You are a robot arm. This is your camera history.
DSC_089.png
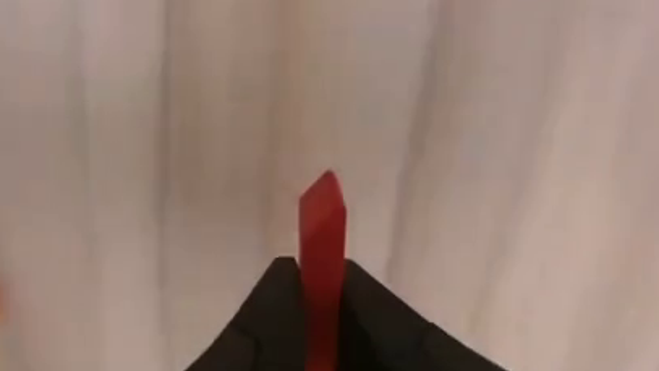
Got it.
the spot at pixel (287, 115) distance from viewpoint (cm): 12
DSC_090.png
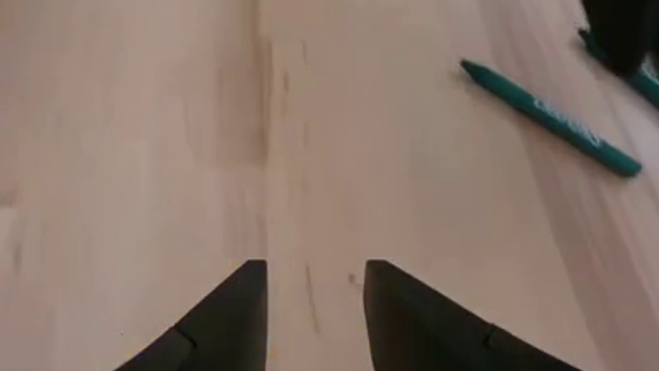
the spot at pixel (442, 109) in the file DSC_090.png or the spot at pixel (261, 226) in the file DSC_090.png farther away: spot at pixel (442, 109) in the file DSC_090.png
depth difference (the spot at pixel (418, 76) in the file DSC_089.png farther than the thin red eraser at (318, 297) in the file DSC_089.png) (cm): 3
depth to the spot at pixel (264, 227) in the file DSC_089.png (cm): 13
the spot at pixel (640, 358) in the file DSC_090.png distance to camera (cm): 19
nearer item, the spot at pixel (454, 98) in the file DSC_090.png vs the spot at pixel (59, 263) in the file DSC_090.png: spot at pixel (59, 263) in the file DSC_090.png
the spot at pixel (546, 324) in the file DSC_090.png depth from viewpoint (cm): 19
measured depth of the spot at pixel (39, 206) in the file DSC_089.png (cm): 11
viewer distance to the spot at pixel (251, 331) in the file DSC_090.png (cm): 7
